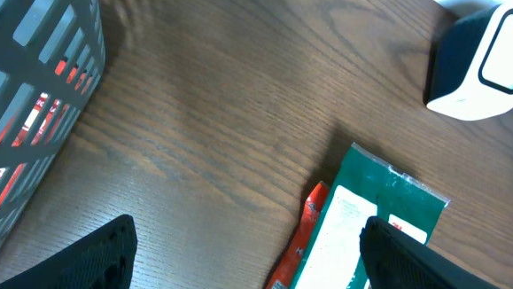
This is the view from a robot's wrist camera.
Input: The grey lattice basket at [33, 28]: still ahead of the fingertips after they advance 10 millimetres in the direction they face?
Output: yes
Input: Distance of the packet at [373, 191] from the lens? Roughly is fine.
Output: 291 millimetres
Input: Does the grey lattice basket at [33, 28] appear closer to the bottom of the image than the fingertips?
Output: no
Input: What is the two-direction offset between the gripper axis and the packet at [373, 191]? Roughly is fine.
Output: right by 129 millimetres / down by 112 millimetres
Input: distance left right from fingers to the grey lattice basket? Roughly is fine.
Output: left by 68 millimetres
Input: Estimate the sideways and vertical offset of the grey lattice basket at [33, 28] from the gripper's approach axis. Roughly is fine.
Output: left by 68 millimetres / up by 61 millimetres
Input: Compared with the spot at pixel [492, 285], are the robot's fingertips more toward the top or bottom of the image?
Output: top
